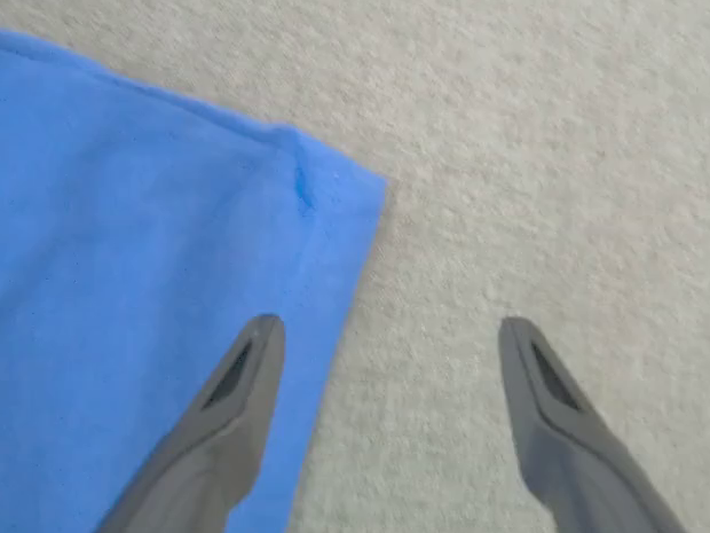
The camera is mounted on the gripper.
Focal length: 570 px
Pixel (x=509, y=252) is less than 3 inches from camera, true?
No.
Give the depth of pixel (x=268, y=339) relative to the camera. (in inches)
About 4.0 inches.
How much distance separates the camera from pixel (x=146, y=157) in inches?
I'd estimate 6.4 inches.
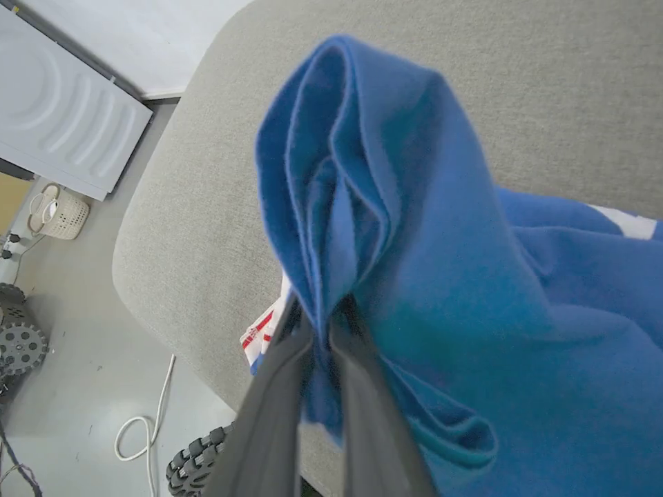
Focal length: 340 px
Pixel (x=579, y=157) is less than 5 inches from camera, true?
No.
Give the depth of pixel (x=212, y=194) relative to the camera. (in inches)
About 14.4 inches.
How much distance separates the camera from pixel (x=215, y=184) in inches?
I'd estimate 14.4 inches.
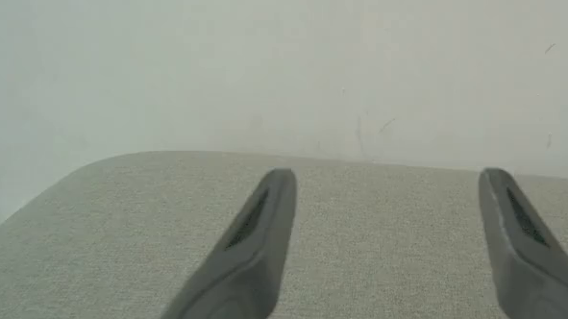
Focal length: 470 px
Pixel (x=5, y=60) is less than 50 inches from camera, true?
Yes.
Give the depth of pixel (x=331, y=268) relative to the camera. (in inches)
About 13.2 inches.
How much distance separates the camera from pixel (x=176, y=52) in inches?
I'd estimate 26.5 inches.
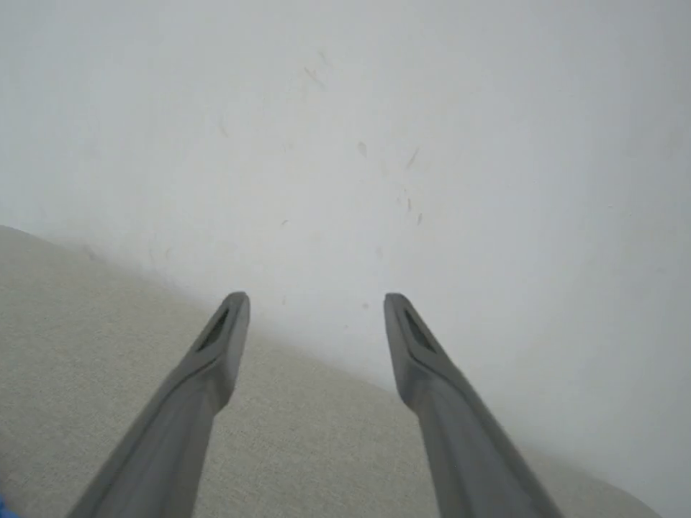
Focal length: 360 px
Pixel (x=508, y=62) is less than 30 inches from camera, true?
Yes.
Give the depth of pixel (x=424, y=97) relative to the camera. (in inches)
About 17.2 inches.
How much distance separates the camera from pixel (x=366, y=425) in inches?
I'd estimate 13.4 inches.
